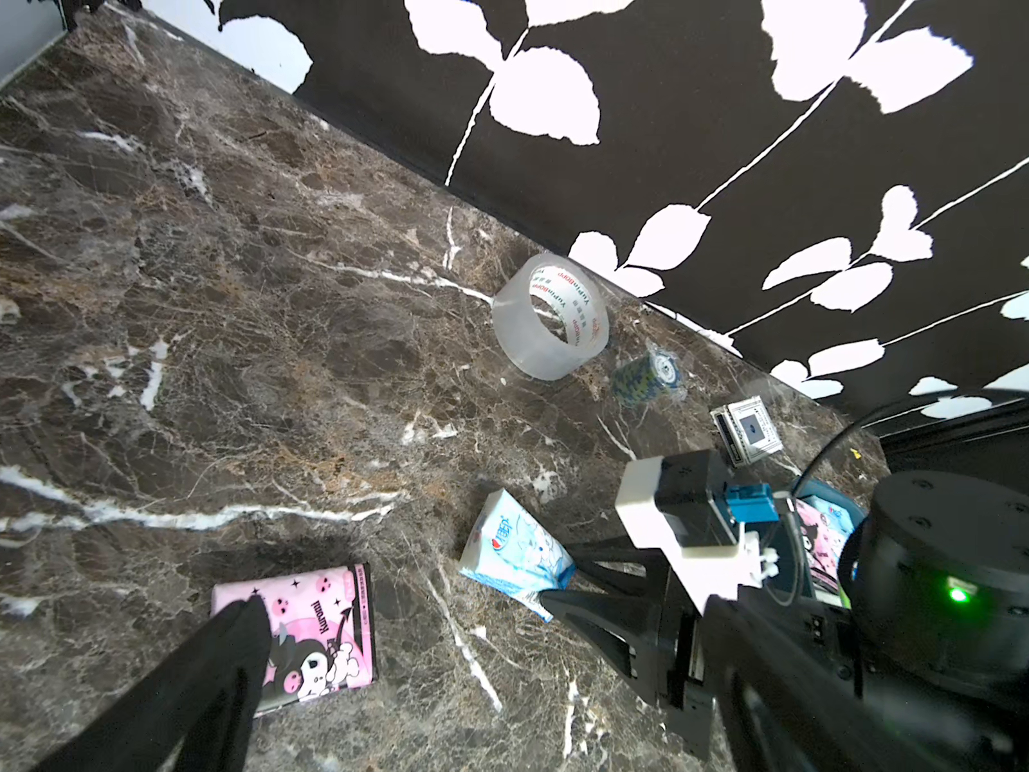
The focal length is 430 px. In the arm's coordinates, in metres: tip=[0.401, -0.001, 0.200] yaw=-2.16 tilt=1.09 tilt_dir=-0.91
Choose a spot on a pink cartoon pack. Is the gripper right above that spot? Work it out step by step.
Pink cartoon pack: at (321, 635)
Going straight down, the gripper lands at: (332, 636)
Error right in the image ≈ -0.005 m
Error up in the image ≈ 0.000 m
Image right, in the arm's axes = (cos(yaw), sin(yaw)) = (cos(-2.16), sin(-2.16)) = (-0.556, -0.831)
Image up, in the arm's axes = (-sin(yaw), cos(yaw)) = (0.831, -0.556)
Move = error right × image right + error up × image up = -0.005 × (-0.556, -0.831) + 0.000 × (0.831, -0.556) = (0.003, 0.004) m
Target = tip + move = (0.401, -0.001) + (0.003, 0.004) = (0.404, 0.003) m
Length of the move = √(0.003² + 0.004²) = 0.005 m
Lined up (within 0.02 m)? 0.005 < 0.02, so yes
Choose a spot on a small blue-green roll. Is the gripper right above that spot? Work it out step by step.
Small blue-green roll: at (649, 377)
Going straight down, the gripper lands at: (332, 636)
Error right in the image ≈ 0.247 m
Error up in the image ≈ 0.196 m
Image right, in the arm's axes = (cos(yaw), sin(yaw)) = (cos(-2.16), sin(-2.16)) = (-0.556, -0.831)
Image up, in the arm's axes = (-sin(yaw), cos(yaw)) = (0.831, -0.556)
Move = error right × image right + error up × image up = 0.247 × (-0.556, -0.831) + 0.196 × (0.831, -0.556) = (0.026, -0.314) m
Target = tip + move = (0.401, -0.001) + (0.026, -0.314) = (0.427, -0.315) m
Length of the move = √(0.026² + (-0.314)²) = 0.315 m
Lined up (within 0.02 m)? 0.315 ≥ 0.02, so no
